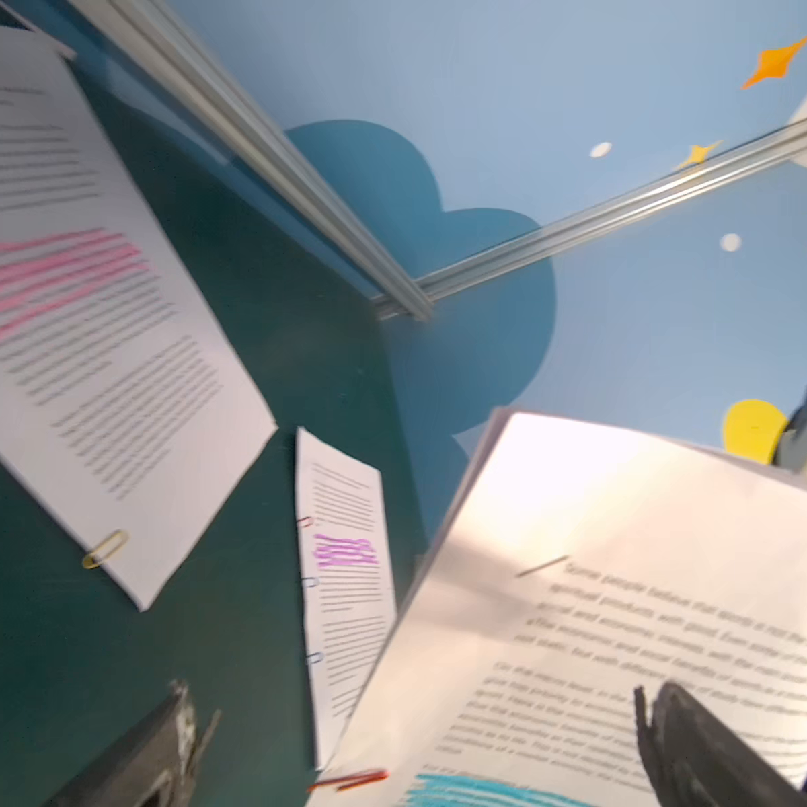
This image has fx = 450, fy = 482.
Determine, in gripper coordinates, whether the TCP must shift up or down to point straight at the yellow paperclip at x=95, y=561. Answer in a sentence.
In the gripper frame, the vertical direction toward the yellow paperclip at x=95, y=561 is down.
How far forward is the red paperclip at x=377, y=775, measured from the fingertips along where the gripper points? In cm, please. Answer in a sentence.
Along the tool axis, the red paperclip at x=377, y=775 sits beyond the tool tip by 2.1 cm.
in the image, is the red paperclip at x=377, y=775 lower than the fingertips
Yes.
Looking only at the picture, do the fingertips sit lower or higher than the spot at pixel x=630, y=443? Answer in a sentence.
The fingertips are lower in the picture.
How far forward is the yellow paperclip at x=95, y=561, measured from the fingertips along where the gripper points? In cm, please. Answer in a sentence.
Along the tool axis, the yellow paperclip at x=95, y=561 sits beyond the tool tip by 13.4 cm.
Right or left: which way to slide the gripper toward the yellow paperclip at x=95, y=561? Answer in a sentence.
Aligning the TCP with the yellow paperclip at x=95, y=561 requires a shift to the left.
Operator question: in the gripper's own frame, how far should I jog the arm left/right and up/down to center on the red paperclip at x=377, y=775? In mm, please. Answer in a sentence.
Aligning the claw with the red paperclip at x=377, y=775 in gripper coordinates takes 15 mm left and 65 mm down.
